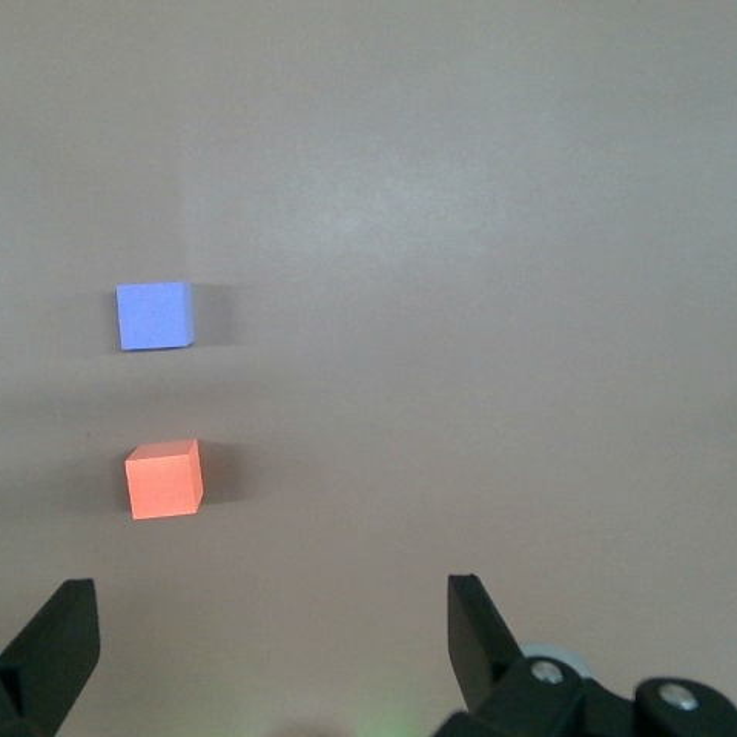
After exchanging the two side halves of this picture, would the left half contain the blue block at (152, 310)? no
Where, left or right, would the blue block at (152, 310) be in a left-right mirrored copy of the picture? right
